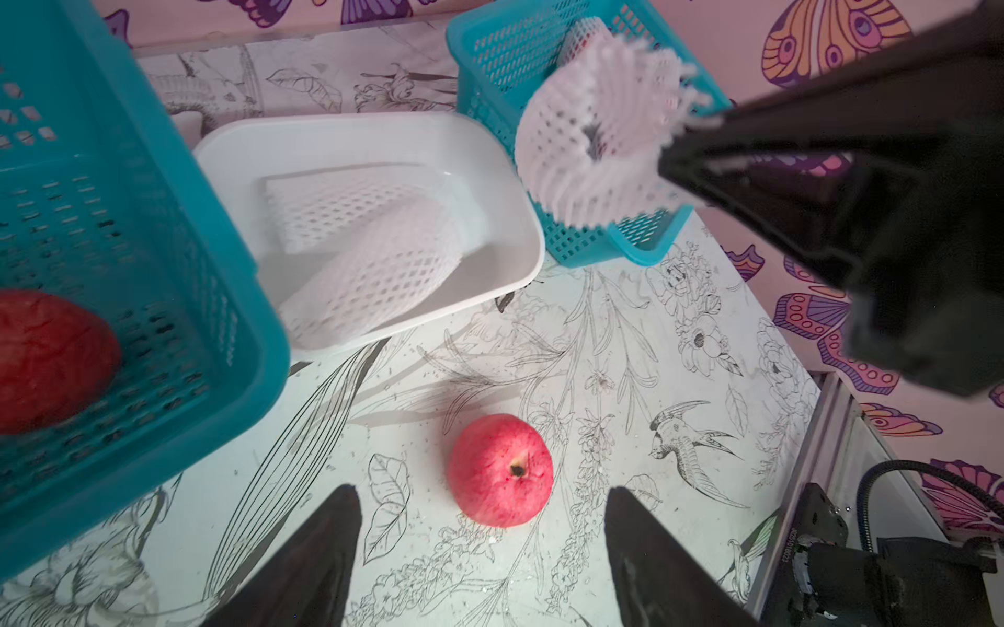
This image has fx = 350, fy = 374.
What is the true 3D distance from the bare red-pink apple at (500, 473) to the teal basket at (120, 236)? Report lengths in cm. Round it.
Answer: ~30 centimeters
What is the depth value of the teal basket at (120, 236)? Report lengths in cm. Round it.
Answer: ~24 centimeters
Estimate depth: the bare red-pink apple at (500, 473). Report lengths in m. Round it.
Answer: ~0.23 meters
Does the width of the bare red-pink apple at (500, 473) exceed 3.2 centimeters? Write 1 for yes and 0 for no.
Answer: 1
